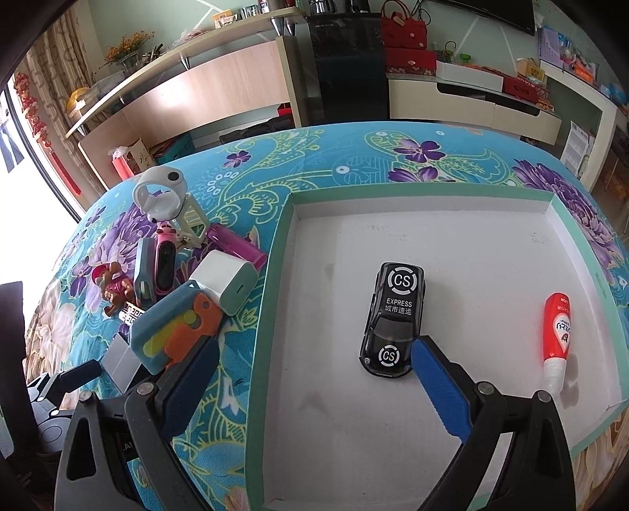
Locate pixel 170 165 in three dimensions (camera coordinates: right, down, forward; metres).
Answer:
(-0.283, -0.208, 0.382)

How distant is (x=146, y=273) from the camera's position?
176mm

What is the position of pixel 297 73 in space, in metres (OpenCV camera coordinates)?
(-0.072, -0.863, 0.796)

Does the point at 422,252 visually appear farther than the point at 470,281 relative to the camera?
Yes

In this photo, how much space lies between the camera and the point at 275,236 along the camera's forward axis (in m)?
0.173

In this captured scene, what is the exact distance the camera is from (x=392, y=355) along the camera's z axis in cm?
12.1

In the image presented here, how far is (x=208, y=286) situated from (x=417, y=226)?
17.7 cm

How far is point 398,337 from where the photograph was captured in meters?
0.124

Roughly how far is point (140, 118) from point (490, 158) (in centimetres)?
184.8

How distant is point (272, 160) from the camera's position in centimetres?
28.8

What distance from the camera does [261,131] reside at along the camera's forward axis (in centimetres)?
91.7

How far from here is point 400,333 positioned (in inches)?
4.86

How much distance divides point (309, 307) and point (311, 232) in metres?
0.071

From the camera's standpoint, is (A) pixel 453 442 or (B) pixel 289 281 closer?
(A) pixel 453 442

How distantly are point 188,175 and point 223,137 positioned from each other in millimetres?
1071

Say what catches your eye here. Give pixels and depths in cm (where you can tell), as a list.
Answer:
- purple tube [236, 244]: 21.2 cm
- red glue bottle [557, 342]
- black toy car [393, 319]: 12.4 cm
- green-rimmed tray [271, 275]: 15.9 cm

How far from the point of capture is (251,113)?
1317 millimetres
